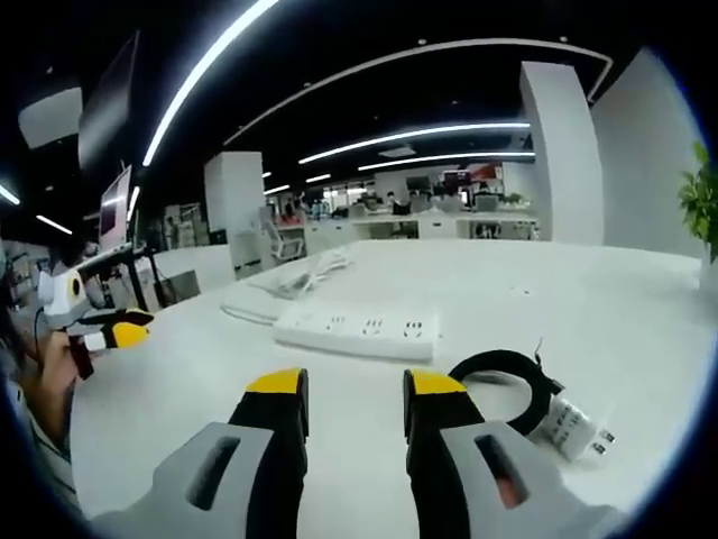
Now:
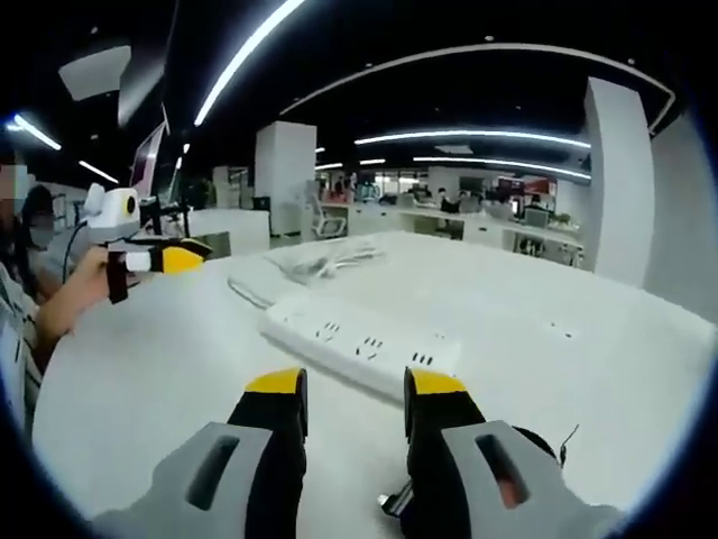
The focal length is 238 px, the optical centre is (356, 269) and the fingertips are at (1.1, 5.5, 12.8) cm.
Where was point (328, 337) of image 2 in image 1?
[337, 327]
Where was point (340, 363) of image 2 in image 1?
[352, 344]
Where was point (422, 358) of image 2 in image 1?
[413, 325]
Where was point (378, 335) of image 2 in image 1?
[376, 317]
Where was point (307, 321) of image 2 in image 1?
[316, 320]
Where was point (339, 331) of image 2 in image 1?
[345, 321]
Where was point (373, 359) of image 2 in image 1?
[376, 335]
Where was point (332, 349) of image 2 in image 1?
[342, 336]
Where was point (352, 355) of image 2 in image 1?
[361, 335]
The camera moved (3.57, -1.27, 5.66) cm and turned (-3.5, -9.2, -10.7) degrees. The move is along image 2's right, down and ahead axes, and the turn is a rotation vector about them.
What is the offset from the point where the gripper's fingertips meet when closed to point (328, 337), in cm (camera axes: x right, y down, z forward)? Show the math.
Match in image 1: (337, 327)
Lens distortion: small
Without the rotation = (337, 327) rotated by (3.5, 9.2, 10.7) degrees = (366, 311)
Parallax in x = 366 − 328 = 38 px
Pixels from centre = 366 − 356 = 10 px
Depth = (focal length × move right − pixels from centre × move ahead) ÷ parallax = (238 × 3.57 − 10 × 5.66) ÷ 38 = (849.66 − 56.6) ÷ 38 = 793.06 ÷ 38 = 20.9 cm
Right of the camera ≈ -2.6 cm
Down from the camera ≈ 6.2 cm
Offset = (right, down, depth) − fingertips = (-2.6, 6.2, 20.9) − (1.1, 5.5, 12.8) = (-3.7, 0.7, 8.1) cm
If I closed now, would that point be between the fingertips? no
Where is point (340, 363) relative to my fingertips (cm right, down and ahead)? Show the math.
Match in image 1: (352, 344)
Lens distortion: small
Without the rotation = (352, 344) rotated by (3.5, 9.2, 10.7) degrees = (378, 330)
Parallax in x = 378 − 340 = 38 px
Pixels from centre = 378 − 356 = 22 px
Depth = (focal length × move right − pixels from centre × move ahead) ÷ parallax = (238 × 3.57 − 22 × 5.66) ÷ 38 = (849.66 − 124.52) ÷ 38 = 725.14 ÷ 38 = 19.1 cm
Right of the camera ≈ -1.4 cm
Down from the camera ≈ 8.0 cm
Offset = (right, down, depth) − fingertips = (-1.4, 8.0, 19.1) − (1.1, 5.5, 12.8) = (-2.5, 2.5, 6.3) cm
If I closed now, would that point be between the fingertips? no
